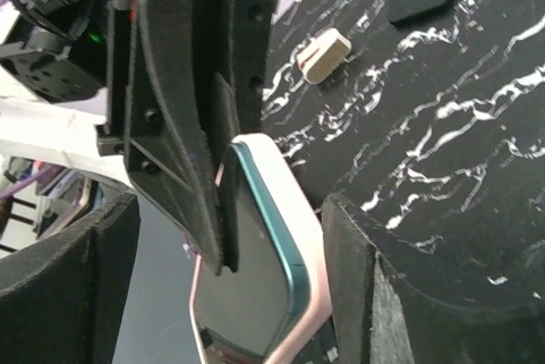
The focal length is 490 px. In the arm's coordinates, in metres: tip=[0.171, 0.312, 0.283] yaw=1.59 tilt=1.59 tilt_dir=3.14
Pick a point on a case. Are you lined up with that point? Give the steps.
Case: at (315, 290)
Spot straight below the gripper: (274, 228)
Error right in the picture ~ 0.007 m
Error up in the picture ~ -0.020 m
Picture right, in the arm's axes = (cos(yaw), sin(yaw)) = (cos(1.59), sin(1.59)) = (-0.019, 1.000)
Picture up, in the arm's axes = (-sin(yaw), cos(yaw)) = (-1.000, -0.019)
Move = error right * picture right + error up * picture up = 0.007 * (-0.019, 1.000) + (-0.020) * (-1.000, -0.019) = (0.020, 0.007) m
New position = tip + move = (0.171, 0.312) + (0.020, 0.007) = (0.191, 0.319) m
Distance to move = sqrt(0.020**2 + 0.007**2) = 0.021 m
Lined up (within 0.02 m)? 0.021 >= 0.02, so no
